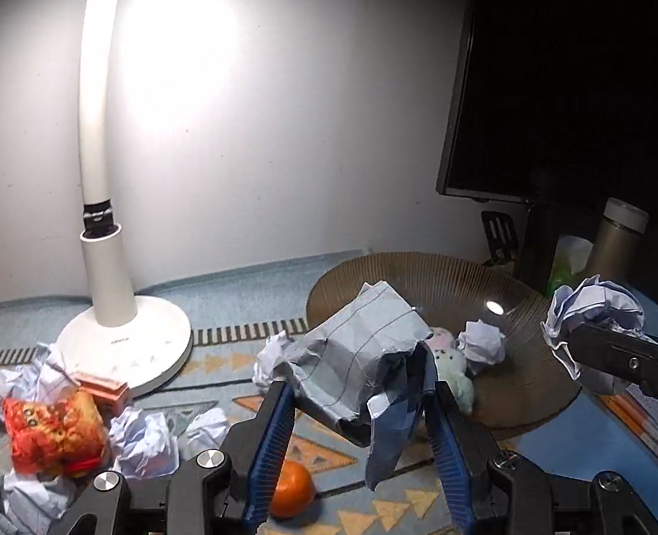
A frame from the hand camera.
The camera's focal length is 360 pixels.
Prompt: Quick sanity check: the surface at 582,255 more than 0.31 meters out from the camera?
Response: Yes

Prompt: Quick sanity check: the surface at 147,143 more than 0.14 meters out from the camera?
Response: Yes

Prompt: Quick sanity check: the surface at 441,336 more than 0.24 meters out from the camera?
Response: Yes

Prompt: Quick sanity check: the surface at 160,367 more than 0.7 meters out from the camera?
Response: No

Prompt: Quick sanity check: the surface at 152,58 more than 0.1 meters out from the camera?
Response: Yes

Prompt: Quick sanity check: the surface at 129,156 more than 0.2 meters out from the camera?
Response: Yes

